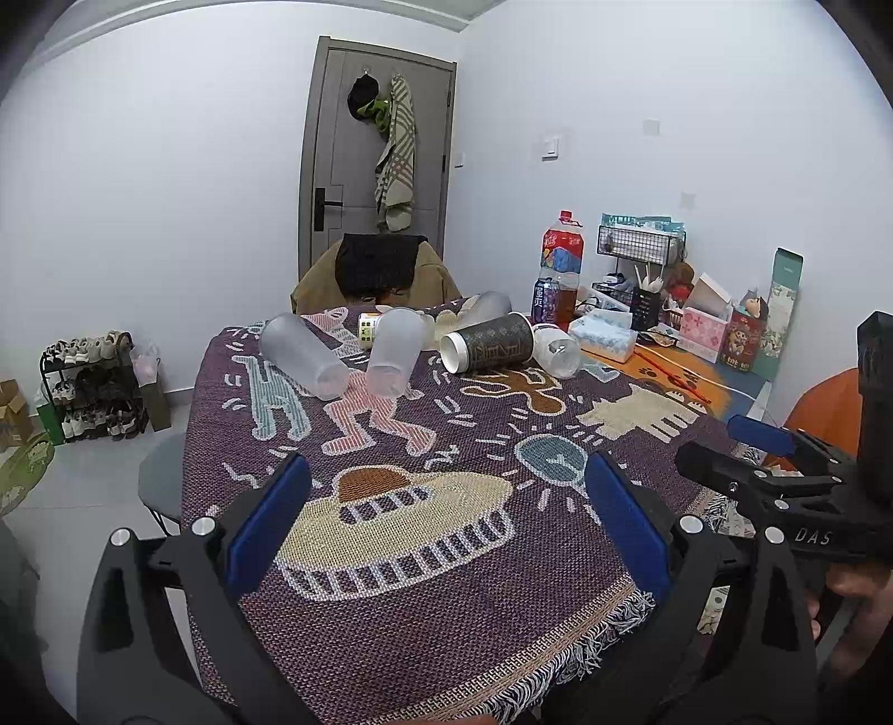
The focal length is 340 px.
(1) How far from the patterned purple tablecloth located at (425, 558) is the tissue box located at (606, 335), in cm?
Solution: That's roughly 59.0 cm.
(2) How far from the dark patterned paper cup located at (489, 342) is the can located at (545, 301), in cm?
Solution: That's roughly 36.5 cm.
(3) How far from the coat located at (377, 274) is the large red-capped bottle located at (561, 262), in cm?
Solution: That's roughly 64.7 cm.
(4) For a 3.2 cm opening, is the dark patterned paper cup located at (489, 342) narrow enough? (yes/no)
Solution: no
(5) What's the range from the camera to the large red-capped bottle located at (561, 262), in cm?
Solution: That's 83.4 cm.
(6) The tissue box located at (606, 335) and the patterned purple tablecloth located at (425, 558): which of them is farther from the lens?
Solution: I'd go with the tissue box.
